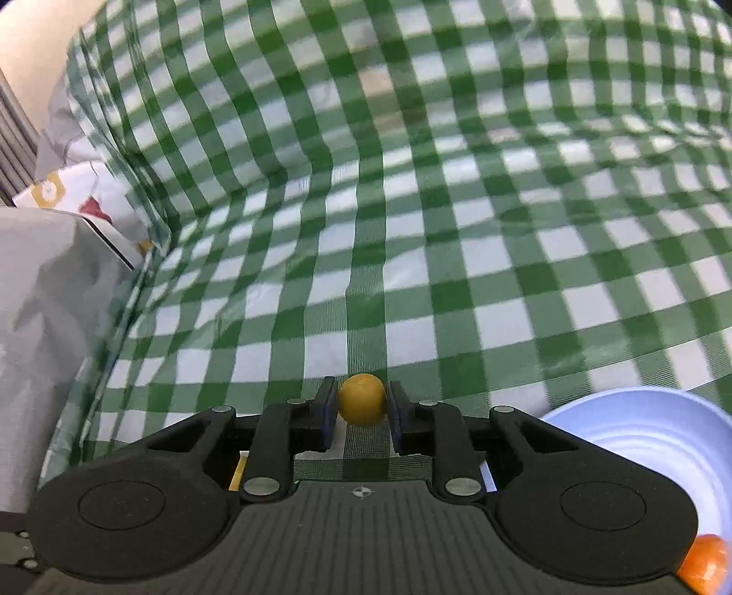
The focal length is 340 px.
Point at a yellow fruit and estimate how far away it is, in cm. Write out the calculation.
Position in the image: (362, 399)
Edges: (359, 373), (363, 426)
Size in pixels = √((363 − 359)² + (426 − 373)²) = 53 px
True size ≈ 2.1 cm
Depth = focal length × true size ÷ size in pixels = 340 × 2.1 ÷ 53 = 13.5 cm
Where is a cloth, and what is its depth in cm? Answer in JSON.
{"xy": [476, 203], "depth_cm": 27.5}
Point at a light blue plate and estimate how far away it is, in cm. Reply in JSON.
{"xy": [644, 430], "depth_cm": 12.5}
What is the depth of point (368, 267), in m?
0.268
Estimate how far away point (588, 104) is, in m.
0.297
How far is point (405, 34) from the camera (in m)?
0.280
